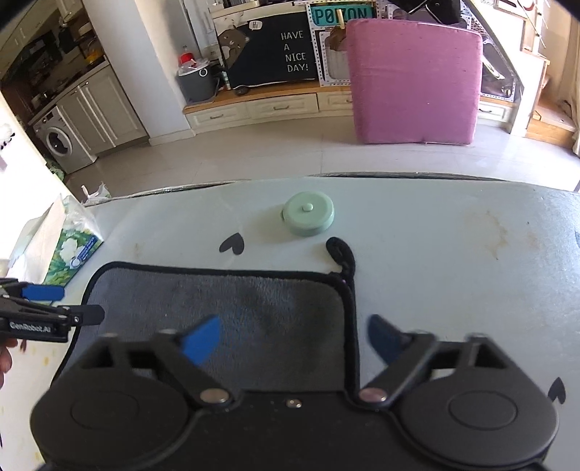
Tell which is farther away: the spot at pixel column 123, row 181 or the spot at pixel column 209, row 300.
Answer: the spot at pixel column 123, row 181
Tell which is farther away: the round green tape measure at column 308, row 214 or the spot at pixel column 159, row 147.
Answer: the spot at pixel column 159, row 147
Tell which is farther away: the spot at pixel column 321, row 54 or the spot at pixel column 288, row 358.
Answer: the spot at pixel column 321, row 54
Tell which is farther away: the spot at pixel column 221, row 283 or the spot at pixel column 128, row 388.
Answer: the spot at pixel column 221, row 283
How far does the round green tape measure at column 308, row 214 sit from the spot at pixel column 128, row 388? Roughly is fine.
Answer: about 0.23 meters
